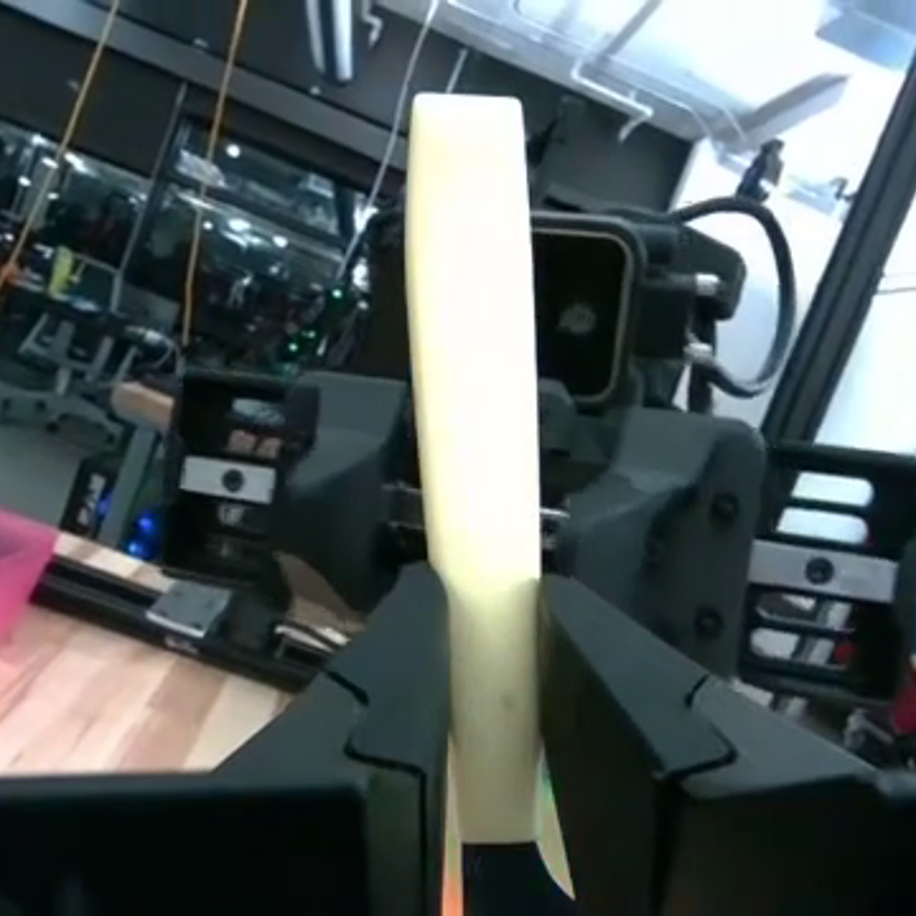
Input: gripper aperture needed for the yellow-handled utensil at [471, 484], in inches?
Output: Somewhere near 0.6 inches.
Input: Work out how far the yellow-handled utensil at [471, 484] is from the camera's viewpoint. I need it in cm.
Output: Around 10.1 centimetres.
